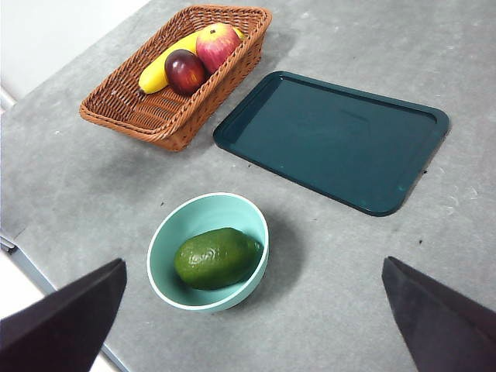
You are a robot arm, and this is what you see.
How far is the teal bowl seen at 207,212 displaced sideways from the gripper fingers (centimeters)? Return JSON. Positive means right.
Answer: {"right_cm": -5.1}
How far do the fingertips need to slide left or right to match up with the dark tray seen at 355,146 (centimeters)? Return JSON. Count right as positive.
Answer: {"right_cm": 12.1}
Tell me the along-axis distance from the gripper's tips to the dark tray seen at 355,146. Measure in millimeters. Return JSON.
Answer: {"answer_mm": 304}
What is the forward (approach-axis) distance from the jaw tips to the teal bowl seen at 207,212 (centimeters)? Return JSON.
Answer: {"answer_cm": 23.5}
